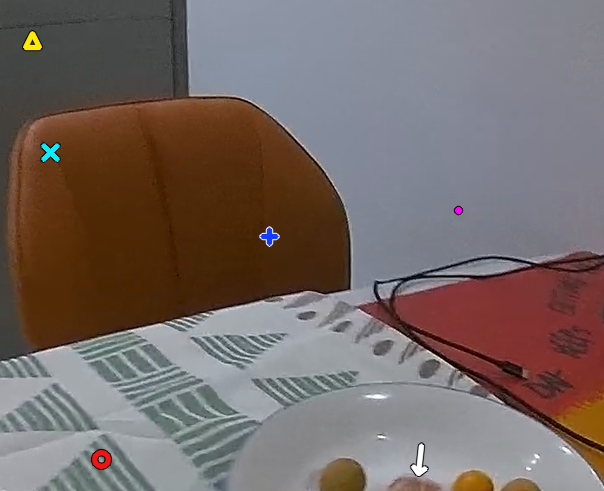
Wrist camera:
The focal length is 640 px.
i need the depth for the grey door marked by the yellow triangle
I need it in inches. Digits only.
58.1
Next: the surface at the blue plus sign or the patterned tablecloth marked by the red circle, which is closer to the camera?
patterned tablecloth marked by the red circle
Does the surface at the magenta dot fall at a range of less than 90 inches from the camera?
yes
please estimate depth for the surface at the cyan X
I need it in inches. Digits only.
26.7
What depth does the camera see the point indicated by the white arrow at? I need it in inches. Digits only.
13.8
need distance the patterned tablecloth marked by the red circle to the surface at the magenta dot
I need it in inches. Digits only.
34.5
